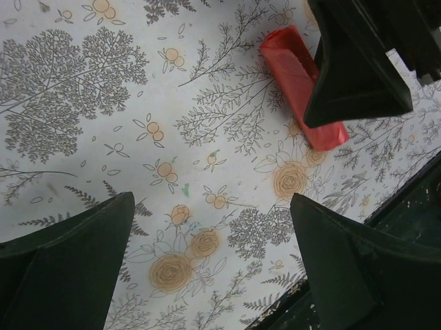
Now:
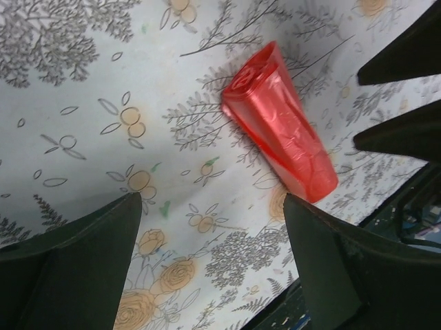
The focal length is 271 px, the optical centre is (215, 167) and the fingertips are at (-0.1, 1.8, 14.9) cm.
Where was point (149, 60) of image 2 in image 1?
[159, 92]
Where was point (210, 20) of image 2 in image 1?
[194, 61]
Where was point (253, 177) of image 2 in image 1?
[252, 163]
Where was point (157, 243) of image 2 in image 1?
[184, 215]
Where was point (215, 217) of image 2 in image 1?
[226, 196]
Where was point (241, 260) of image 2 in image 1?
[258, 234]
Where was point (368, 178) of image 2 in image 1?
[376, 159]
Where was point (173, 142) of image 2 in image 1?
[183, 142]
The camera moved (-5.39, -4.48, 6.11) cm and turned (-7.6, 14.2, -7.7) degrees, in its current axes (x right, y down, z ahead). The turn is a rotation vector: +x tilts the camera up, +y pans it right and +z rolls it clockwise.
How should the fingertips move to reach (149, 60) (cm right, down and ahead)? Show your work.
In image 1: (159, 92)
Lens distortion: small
Corrected for the turn = (159, 92) rotated by (7.6, -14.2, 7.7) degrees = (94, 30)
Disparity in x = 94 - 149 = -55 px
Pixels from centre = 94 - 215 = -121 px
Depth = (focal length * move right - pixels from centre * move ahead) / disparity = (271 * (-5.39) - (-121) * 6.11) / (-55) = (-1460.69 - (-739.31)) / (-55) = -721.38 / (-55) = 13.1 cm
Right of the camera = (x - centre x) * depth / focal length = (149 - 215) * 13.1 / 271 = -3.2 cm
Down from the camera = (y - centre y) * depth / focal length = (60 - 167) * 13.1 / 271 = -5.2 cm
Offset = (right, down, depth) - fingertips = (-3.2, -5.2, 13.1) - (-0.1, 1.8, 14.9) = (-3.1, -7.0, -1.8) cm
Would closing now pinch that exact spot? no
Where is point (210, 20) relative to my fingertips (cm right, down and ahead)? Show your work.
In image 1: (194, 61)
Lens distortion: small
Corrected for the turn = (194, 61) rotated by (7.6, -14.2, 7.7) degrees = (139, 4)
Disparity in x = 139 - 210 = -71 px
Pixels from centre = 139 - 215 = -76 px
Depth = (focal length * move right - pixels from centre * move ahead) / disparity = (271 * (-5.39) - (-76) * 6.11) / (-71) = (-1460.69 - (-464.36)) / (-71) = -996.33 / (-71) = 14.0 cm
Right of the camera = (x - centre x) * depth / focal length = (210 - 215) * 14.0 / 271 = -0.3 cm
Down from the camera = (y - centre y) * depth / focal length = (20 - 167) * 14.0 / 271 = -7.6 cm
Offset = (right, down, depth) - fingertips = (-0.3, -7.6, 14.0) - (-0.1, 1.8, 14.9) = (-0.2, -9.4, -0.9) cm
Would closing now pinch that exact spot? no
